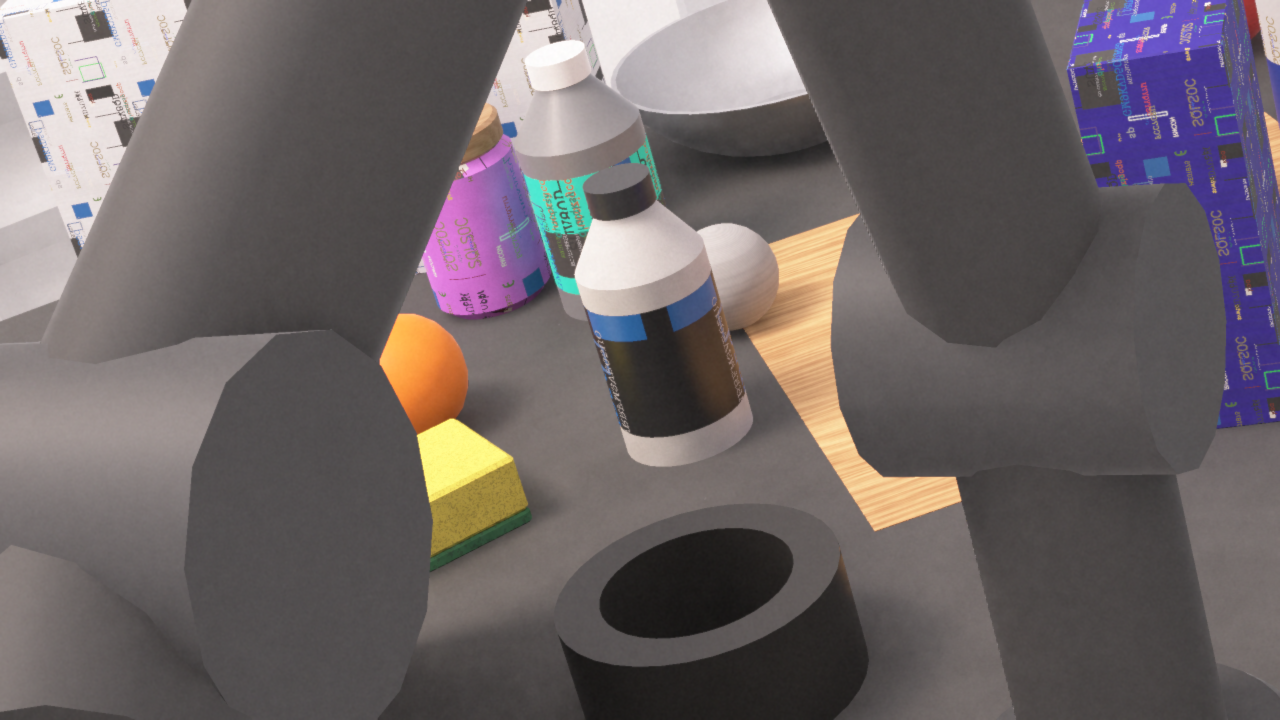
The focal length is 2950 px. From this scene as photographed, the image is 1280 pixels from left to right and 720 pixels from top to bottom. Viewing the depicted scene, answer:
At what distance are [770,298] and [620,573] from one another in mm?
290

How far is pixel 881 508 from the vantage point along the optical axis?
1.22 m

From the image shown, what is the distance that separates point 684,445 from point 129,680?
75.5 centimetres

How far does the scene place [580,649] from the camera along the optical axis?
1.09 m

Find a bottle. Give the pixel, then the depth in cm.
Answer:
(658, 324), 127.6 cm

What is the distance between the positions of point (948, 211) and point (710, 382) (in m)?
0.47

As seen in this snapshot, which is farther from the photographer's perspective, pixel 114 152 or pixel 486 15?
pixel 114 152

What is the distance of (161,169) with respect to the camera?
0.61 metres

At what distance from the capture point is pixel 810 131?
1.55 metres

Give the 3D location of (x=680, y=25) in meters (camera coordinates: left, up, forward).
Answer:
(-0.023, 0.191, 1.681)

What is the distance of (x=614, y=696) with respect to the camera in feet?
3.56

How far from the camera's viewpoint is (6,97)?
3.50m

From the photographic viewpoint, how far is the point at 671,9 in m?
3.18

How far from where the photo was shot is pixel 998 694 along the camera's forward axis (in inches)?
42.54

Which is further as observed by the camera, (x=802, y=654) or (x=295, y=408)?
(x=802, y=654)

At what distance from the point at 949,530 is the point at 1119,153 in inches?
6.57

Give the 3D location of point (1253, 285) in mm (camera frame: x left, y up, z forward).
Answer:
(-244, 30, 1174)
